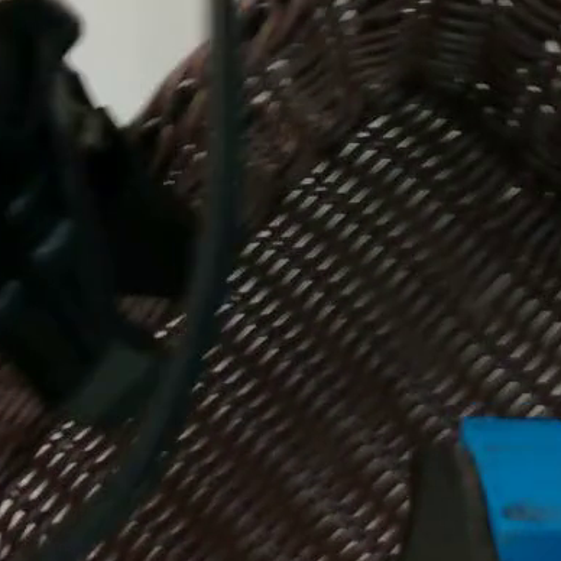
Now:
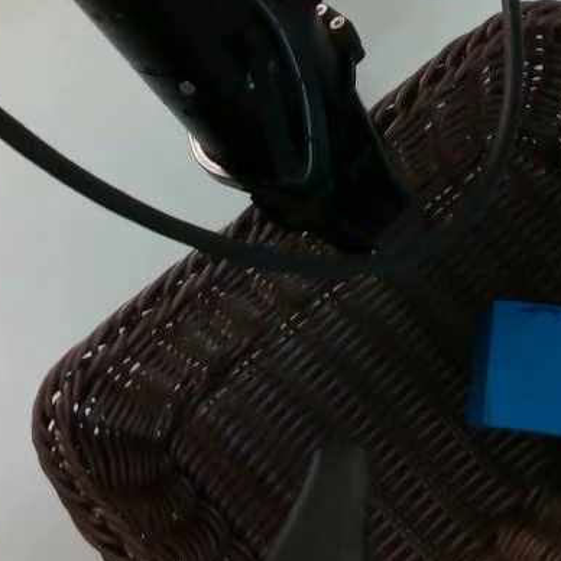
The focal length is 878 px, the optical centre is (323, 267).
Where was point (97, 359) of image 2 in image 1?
hidden
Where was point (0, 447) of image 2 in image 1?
out of view
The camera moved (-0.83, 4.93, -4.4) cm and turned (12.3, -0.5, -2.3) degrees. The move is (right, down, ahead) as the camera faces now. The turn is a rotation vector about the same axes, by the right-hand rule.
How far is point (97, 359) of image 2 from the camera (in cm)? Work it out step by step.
Same point in image 1: hidden, so can't triangulate
Estimated depth ≈ 35.2 cm
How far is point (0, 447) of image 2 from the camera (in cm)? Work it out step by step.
Same point in image 1: out of view, so can't triangulate
Estimated depth ≈ 40.5 cm
